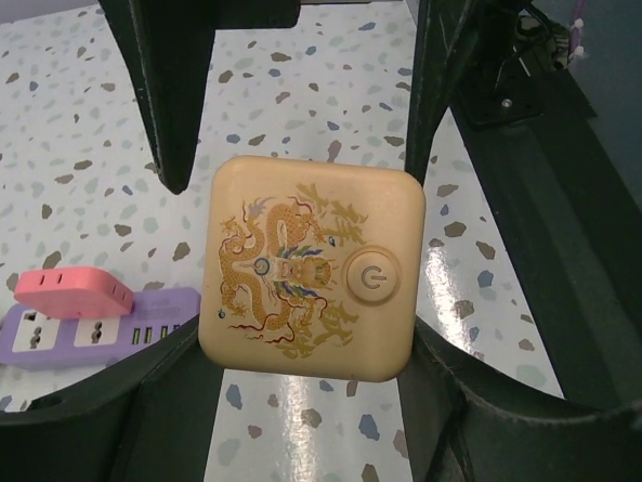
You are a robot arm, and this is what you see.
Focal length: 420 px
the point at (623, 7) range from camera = 0.443 m.
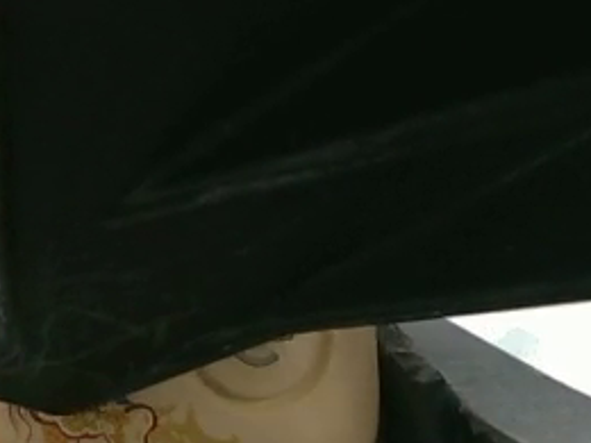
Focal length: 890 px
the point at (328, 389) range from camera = 0.094 m.
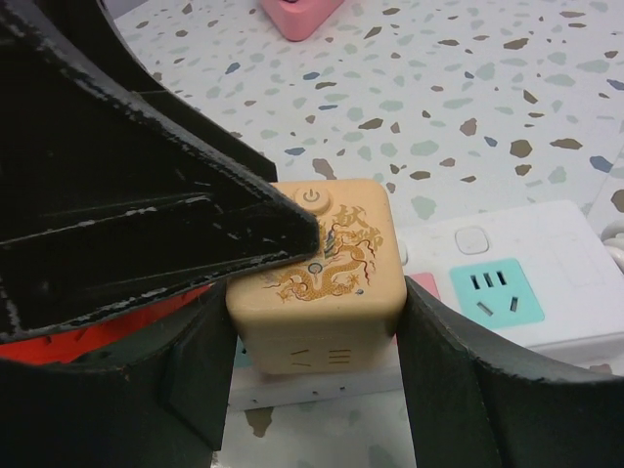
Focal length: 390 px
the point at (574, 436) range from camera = 0.045 m.
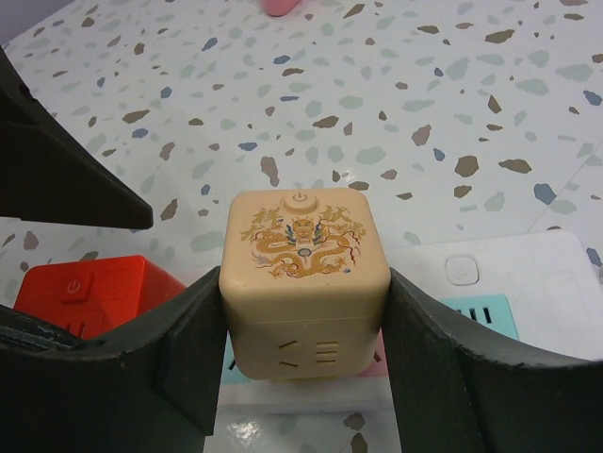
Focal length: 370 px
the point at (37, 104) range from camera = 0.170 m.
